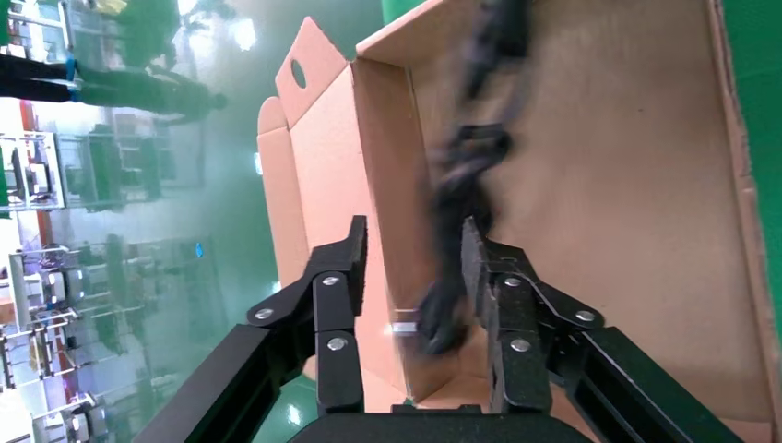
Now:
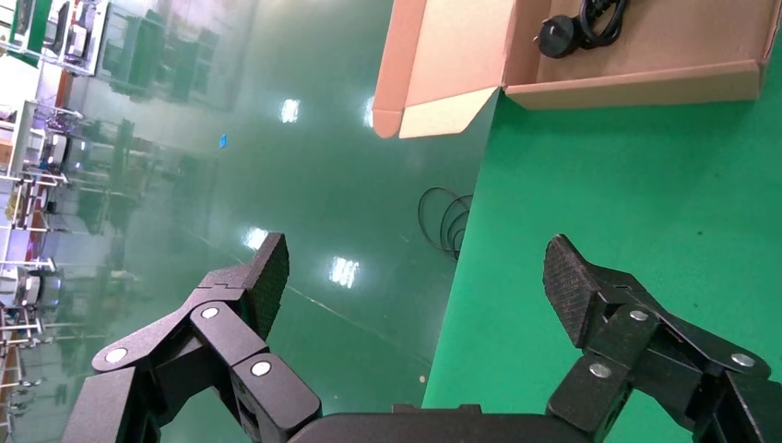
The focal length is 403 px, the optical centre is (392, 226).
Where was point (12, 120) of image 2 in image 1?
[5, 276]
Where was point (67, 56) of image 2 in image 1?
[36, 195]
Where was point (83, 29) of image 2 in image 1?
[40, 165]
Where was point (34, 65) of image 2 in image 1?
[7, 217]
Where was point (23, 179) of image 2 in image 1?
[34, 329]
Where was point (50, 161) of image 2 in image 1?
[54, 300]
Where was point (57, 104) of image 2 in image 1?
[43, 243]
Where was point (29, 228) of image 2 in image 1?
[58, 372]
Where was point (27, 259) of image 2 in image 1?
[67, 400]
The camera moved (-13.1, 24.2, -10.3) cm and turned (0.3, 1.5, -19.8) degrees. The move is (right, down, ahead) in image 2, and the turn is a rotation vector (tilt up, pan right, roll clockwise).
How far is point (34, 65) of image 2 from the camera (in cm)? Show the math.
In image 1: (7, 217)
Lens distortion: small
With the camera's turn undone = (7, 217) rotated by (-0.3, -1.5, 19.8) degrees = (13, 84)
Shift in x = 13 − 34 = -21 px
Pixels from centre = 13 − 392 = -379 px
Depth = (focal length × move right − pixels from centre × move ahead) ÷ shift = (403 × (-13.1) − (-379) × (-10.3)) ÷ (-21) = (-5279.3 − 3903.7) ÷ (-21) = -9183 ÷ (-21) = 437.3 cm
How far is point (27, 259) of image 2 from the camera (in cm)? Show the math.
In image 1: (67, 400)
Lens distortion: small
With the camera's turn undone = (67, 400) rotated by (-0.3, -1.5, 19.8) degrees = (7, 281)
Shift in y = 281 − 259 = 22 px
Pixels from centre = 281 − 226 = 55 px
Depth = (focal length × move down − pixels from centre × move ahead) ÷ shift = (403 × 24.2 − 55 × (-10.3)) ÷ 22 = (9752.6 − (-566.5)) ÷ 22 = 10319.1 ÷ 22 = 469.1 cm
